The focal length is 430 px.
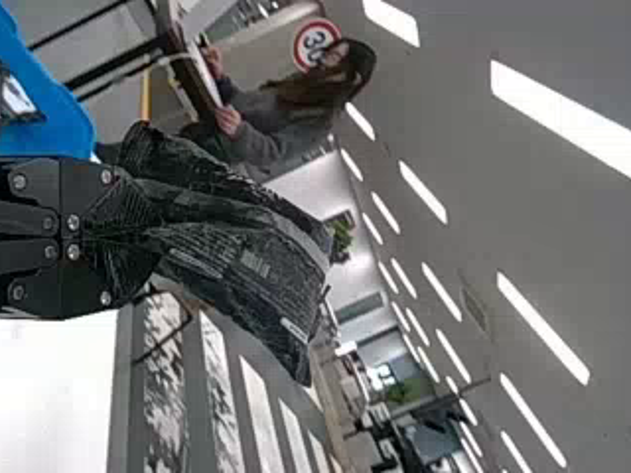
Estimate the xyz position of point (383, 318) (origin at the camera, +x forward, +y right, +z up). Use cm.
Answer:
(869.9, 134.6, -164.4)

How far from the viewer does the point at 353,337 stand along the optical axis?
8.57 m

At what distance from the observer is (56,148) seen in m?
0.58

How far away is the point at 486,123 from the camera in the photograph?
3619 mm

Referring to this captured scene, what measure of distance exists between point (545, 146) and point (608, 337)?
4.854 feet

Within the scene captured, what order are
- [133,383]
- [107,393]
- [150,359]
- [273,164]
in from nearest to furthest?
[107,393]
[273,164]
[133,383]
[150,359]

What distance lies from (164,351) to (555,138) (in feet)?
9.24

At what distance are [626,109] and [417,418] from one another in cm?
634.4

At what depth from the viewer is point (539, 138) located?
3032mm

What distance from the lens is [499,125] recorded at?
11.282ft

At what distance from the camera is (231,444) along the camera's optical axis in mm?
2741

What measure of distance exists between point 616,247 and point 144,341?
9.429ft

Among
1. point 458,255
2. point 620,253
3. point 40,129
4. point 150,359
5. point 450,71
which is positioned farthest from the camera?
point 458,255

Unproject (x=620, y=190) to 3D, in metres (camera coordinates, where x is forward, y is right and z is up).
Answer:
(2.516, 1.728, 0.265)

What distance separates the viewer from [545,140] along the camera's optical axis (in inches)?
117.22

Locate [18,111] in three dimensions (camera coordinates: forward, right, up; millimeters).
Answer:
(498, -362, 153)

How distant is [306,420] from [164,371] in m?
3.16

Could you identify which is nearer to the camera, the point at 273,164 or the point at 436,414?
the point at 273,164

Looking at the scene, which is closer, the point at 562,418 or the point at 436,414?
the point at 562,418

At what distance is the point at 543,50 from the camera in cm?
261.1

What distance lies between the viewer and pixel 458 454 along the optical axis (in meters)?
7.36

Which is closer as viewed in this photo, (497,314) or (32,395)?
(32,395)

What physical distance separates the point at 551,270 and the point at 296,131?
2909mm
